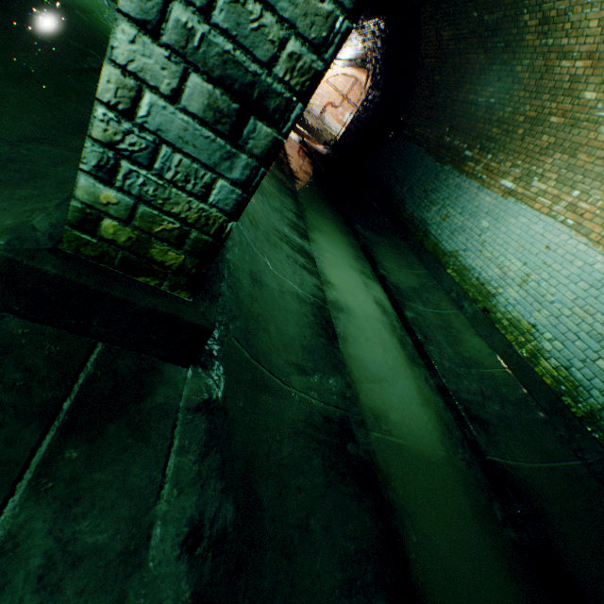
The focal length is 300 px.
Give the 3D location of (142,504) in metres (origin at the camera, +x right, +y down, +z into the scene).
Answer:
(-0.42, 0.54, 0.80)

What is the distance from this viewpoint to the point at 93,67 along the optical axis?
4434mm

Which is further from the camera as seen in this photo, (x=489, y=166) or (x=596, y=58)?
(x=489, y=166)

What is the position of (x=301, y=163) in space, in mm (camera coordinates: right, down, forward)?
(-15, -4324, 9445)

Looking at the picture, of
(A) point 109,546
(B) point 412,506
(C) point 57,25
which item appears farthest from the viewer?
(C) point 57,25

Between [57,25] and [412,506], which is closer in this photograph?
[412,506]

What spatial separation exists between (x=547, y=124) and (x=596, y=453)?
518 cm

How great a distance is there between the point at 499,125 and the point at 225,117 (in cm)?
756

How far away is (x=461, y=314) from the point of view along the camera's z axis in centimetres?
513

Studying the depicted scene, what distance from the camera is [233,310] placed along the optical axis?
168cm

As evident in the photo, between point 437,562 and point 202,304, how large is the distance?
6.88 ft

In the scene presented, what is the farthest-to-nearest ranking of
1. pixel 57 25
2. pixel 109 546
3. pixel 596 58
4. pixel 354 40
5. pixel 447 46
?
pixel 354 40 → pixel 447 46 → pixel 57 25 → pixel 596 58 → pixel 109 546

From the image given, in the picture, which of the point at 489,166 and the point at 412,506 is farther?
the point at 489,166

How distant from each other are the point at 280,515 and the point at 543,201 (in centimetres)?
600

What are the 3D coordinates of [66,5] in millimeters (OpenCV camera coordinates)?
(-4541, -5724, 5824)

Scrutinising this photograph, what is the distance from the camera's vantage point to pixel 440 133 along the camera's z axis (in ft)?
26.0

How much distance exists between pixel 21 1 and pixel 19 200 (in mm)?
5986

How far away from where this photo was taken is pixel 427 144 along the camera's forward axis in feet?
27.0

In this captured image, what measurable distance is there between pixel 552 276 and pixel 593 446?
2.28 meters

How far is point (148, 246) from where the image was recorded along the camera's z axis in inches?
37.8

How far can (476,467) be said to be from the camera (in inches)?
113

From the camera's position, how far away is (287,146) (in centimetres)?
1021

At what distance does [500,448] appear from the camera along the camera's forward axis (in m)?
3.12
